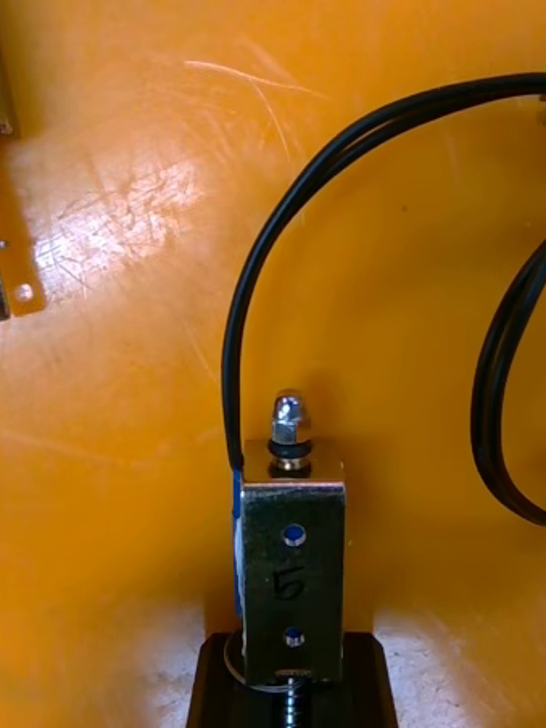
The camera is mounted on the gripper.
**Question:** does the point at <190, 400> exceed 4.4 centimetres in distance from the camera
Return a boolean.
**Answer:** True

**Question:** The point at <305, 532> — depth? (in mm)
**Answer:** 82 millimetres.

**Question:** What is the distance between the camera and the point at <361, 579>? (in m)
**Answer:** 0.099 metres.

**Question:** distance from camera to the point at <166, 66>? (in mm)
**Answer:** 83 millimetres.

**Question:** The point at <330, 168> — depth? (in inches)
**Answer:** 3.2 inches.

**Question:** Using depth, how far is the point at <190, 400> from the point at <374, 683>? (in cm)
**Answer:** 4.8 centimetres.

